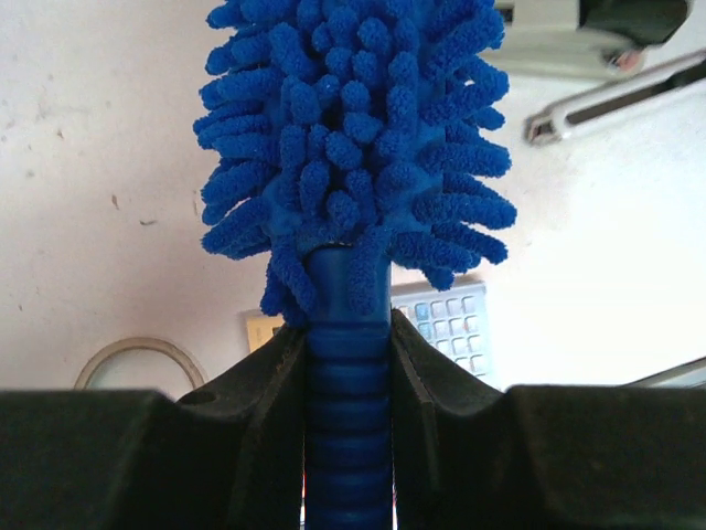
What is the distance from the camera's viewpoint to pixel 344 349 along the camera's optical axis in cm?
11.3

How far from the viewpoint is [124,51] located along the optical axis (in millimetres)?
308

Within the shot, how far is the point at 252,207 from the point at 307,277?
0.079 feet

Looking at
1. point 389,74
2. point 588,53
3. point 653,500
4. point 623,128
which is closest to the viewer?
point 653,500

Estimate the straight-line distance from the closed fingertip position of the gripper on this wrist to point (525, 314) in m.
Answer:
0.20

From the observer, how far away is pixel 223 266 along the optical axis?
30.2cm

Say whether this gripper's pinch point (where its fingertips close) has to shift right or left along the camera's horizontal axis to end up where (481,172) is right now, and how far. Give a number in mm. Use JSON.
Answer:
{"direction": "right", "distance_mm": 35}

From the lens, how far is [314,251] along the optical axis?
11.5cm

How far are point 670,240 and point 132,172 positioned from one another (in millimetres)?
387

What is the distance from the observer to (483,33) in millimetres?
105

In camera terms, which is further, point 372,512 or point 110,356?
point 110,356

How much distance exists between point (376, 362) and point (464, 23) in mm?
89

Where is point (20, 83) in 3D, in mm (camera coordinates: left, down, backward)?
(237, -129, -305)

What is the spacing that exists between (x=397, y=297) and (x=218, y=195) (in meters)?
0.19

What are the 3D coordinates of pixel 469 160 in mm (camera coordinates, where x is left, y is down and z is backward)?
(-29, -26, -110)

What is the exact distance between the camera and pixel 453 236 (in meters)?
0.11

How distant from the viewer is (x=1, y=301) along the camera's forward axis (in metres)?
0.30

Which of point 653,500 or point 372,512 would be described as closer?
point 653,500

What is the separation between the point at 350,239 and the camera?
11.2 cm

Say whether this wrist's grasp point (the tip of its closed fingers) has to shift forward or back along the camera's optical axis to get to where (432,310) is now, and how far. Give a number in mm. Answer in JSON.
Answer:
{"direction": "forward", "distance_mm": 137}

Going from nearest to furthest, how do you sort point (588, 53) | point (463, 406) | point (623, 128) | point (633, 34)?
1. point (463, 406)
2. point (633, 34)
3. point (588, 53)
4. point (623, 128)

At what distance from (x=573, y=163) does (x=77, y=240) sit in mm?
356

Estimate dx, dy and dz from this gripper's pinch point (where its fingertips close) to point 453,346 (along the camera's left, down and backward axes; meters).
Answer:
(-0.068, 0.036, -0.137)

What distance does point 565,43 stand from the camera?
0.28 metres

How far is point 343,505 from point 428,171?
0.286 feet

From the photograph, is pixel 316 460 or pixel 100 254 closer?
pixel 316 460

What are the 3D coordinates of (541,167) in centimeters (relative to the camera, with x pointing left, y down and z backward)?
(-13.5, -7.0, -31.0)
